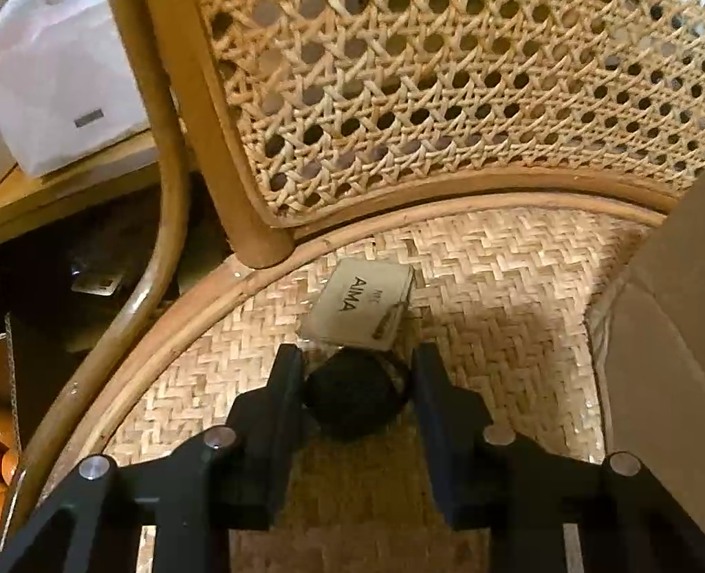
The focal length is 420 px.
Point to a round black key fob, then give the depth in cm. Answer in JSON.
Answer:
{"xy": [353, 397], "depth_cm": 12.3}

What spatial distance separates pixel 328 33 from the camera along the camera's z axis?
0.108 meters

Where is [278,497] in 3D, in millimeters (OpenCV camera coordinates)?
(-14, 40, 73)

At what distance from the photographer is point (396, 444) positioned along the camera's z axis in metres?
0.134

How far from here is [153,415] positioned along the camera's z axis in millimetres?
140

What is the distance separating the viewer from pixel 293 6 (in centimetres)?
9.9

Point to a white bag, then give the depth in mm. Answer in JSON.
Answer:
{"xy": [61, 94], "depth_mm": 147}

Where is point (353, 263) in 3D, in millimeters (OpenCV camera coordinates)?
(1, -9, 168)

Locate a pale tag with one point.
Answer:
(360, 304)

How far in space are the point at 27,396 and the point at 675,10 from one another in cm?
47.1

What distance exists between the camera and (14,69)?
122 millimetres

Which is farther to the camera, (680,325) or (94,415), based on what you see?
(94,415)

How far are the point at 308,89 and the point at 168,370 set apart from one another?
0.371ft

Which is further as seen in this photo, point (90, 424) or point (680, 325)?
point (90, 424)

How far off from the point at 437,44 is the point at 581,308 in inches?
4.73

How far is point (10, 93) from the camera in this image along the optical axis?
0.129 meters

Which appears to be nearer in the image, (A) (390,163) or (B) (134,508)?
(B) (134,508)

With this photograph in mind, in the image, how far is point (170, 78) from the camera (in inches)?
4.23

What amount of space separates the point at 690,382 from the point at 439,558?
0.304ft

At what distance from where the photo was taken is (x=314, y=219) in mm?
163

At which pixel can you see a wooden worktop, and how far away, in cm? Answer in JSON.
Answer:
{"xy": [40, 204], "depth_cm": 18.3}
